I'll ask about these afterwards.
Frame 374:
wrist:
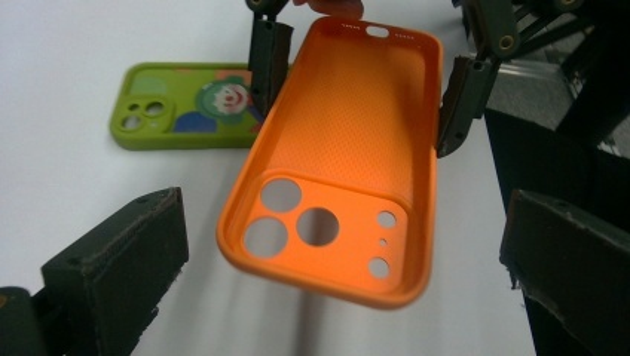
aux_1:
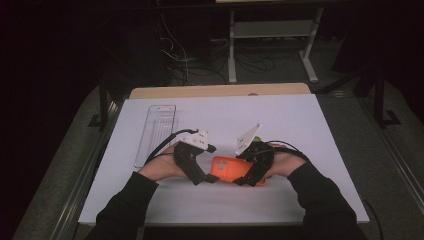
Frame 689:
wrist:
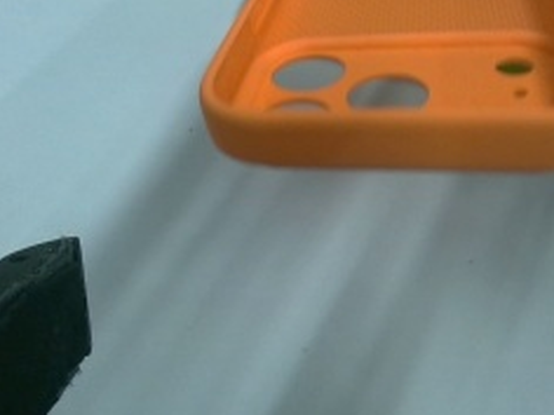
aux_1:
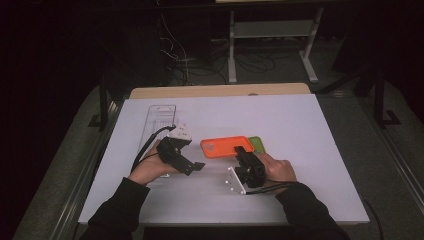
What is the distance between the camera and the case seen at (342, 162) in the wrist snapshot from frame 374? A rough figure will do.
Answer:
Roughly 143 millimetres from the viewpoint.
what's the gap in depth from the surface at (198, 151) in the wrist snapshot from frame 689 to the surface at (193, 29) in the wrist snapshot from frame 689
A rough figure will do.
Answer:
The gap is 34 millimetres.
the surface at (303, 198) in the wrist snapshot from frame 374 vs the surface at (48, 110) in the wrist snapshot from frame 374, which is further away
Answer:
Probably the surface at (48, 110) in the wrist snapshot from frame 374.
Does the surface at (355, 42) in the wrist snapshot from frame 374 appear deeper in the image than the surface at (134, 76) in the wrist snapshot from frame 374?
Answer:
no
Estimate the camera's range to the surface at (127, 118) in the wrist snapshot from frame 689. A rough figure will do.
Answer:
Maybe 224 millimetres.
